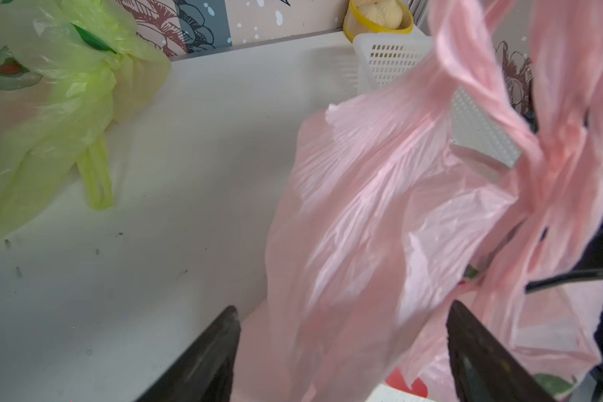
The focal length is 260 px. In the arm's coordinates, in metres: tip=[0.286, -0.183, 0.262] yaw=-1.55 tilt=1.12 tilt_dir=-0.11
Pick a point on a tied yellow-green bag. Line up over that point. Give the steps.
Tied yellow-green bag: at (65, 71)
Where the gripper would land: (281, 354)
Gap right in the image ≈ -0.217 m
Gap up in the image ≈ 0.179 m
Image right, in the arm's axes = (cos(yaw), sin(yaw)) = (cos(-1.55), sin(-1.55)) = (0.021, -1.000)
Image up, in the arm's axes = (-sin(yaw), cos(yaw)) = (1.000, 0.021)
Move = gap right × image right + gap up × image up = -0.217 × (0.021, -1.000) + 0.179 × (1.000, 0.021) = (0.174, 0.221) m
New position = tip + move = (0.286, -0.183) + (0.174, 0.221) = (0.460, 0.038) m
Length of the move = √(0.174² + 0.221²) = 0.281 m
Lined up already (within 0.02 m)? 0.281 ≥ 0.02, so no
